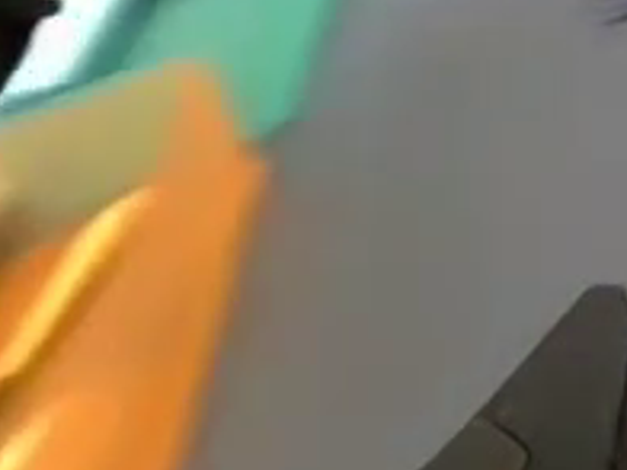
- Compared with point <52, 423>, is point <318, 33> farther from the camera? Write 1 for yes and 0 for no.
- 1
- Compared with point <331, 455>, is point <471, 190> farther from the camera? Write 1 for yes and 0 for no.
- 1
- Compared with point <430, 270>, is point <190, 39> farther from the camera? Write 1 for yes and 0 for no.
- 1
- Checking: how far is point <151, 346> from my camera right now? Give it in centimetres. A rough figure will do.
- 42 centimeters
